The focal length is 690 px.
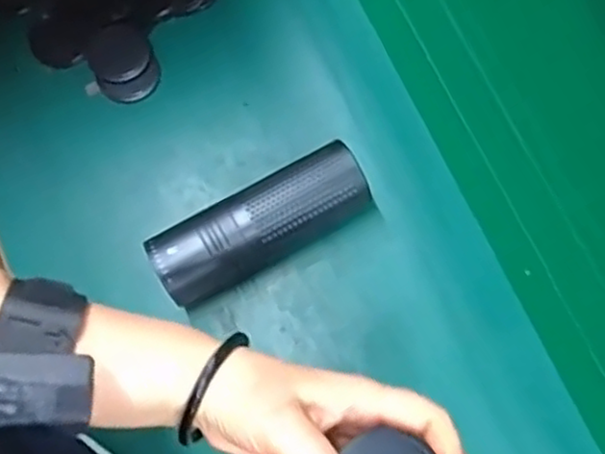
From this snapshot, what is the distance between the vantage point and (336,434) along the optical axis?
33.6 centimetres

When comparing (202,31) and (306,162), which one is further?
(202,31)

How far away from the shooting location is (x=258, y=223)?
500 mm

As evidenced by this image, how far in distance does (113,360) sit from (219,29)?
354 millimetres

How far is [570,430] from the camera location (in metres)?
0.512

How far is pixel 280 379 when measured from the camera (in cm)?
33.0

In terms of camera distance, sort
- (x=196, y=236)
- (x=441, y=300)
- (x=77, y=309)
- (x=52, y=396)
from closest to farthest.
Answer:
(x=52, y=396) → (x=77, y=309) → (x=196, y=236) → (x=441, y=300)

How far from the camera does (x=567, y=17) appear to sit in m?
1.013

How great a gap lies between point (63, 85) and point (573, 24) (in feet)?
2.516

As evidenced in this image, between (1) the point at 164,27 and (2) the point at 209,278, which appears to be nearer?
(2) the point at 209,278

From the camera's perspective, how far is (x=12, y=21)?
591 millimetres

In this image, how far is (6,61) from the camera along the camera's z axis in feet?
1.924

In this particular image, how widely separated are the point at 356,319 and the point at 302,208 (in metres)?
0.099

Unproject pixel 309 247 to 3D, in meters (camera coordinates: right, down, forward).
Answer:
(0.005, 0.016, 0.543)

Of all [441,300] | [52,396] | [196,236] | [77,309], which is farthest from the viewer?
[441,300]

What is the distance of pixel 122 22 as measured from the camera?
0.585 metres

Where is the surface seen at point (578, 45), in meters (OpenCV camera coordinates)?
(0.414, -0.272, 1.013)

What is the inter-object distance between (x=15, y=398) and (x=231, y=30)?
39.7cm

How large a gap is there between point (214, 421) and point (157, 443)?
179mm

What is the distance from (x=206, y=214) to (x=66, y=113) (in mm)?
168

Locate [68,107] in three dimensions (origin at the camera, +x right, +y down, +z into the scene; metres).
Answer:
(-0.193, -0.099, 0.580)

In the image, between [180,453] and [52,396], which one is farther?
[180,453]

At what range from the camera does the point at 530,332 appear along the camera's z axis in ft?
1.752
